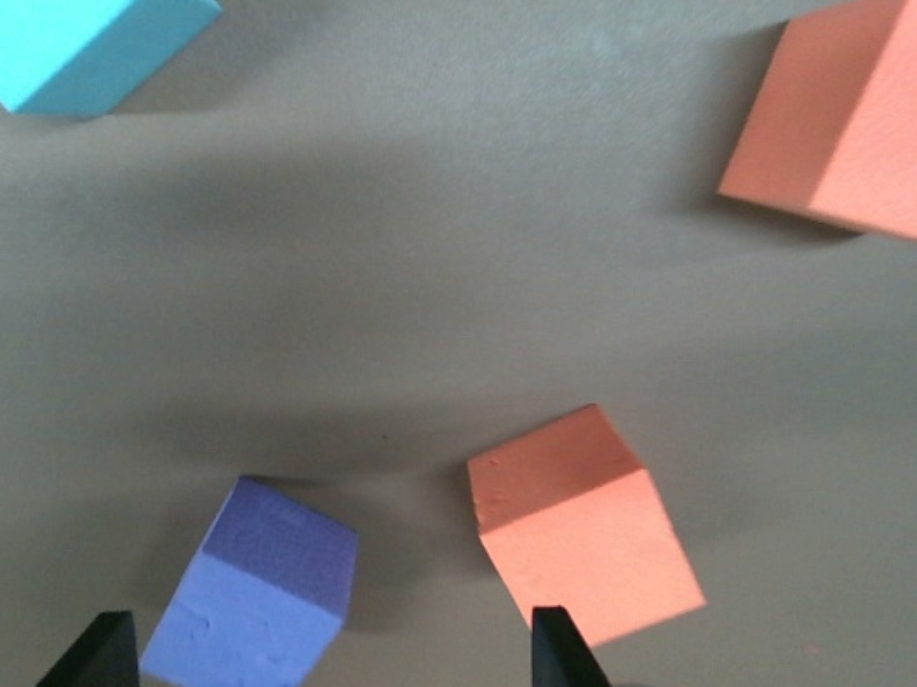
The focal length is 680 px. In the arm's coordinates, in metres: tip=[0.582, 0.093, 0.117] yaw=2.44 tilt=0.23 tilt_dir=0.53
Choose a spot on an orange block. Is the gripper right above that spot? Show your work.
Orange block: at (587, 527)
Spot straight below the gripper: (373, 416)
Offset right in the picture: about 0.076 m
Offset up in the picture: about -0.014 m
Picture right, in the arm's axes = (cos(yaw), sin(yaw)) = (cos(2.44), sin(2.44)) = (-0.764, 0.645)
Picture up, in the arm's axes = (-sin(yaw), cos(yaw)) = (-0.645, -0.764)
Move = offset right * picture right + offset up * picture up = 0.076 * (-0.764, 0.645) + (-0.014) * (-0.645, -0.764) = (-0.049, 0.060) m
Target = tip + move = (0.582, 0.093) + (-0.049, 0.060) = (0.533, 0.153) m
Distance to move = sqrt((-0.049)^2 + 0.060^2) = 0.077 m
Lined up (within 0.02 m)? 0.077 >= 0.02, so no
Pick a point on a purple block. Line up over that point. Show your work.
Purple block: at (253, 606)
Spot straight below the gripper: (373, 416)
Offset right in the picture: about -0.041 m
Offset up in the picture: about -0.052 m
Picture right, in the arm's axes = (cos(yaw), sin(yaw)) = (cos(2.44), sin(2.44)) = (-0.764, 0.645)
Picture up, in the arm's axes = (-sin(yaw), cos(yaw)) = (-0.645, -0.764)
Move = offset right * picture right + offset up * picture up = -0.041 * (-0.764, 0.645) + (-0.052) * (-0.645, -0.764) = (0.065, 0.013) m
Target = tip + move = (0.582, 0.093) + (0.065, 0.013) = (0.647, 0.106) m
Distance to move = sqrt(0.065^2 + 0.013^2) = 0.066 m
Lined up before the move (within 0.02 m)? 0.066 >= 0.02, so no
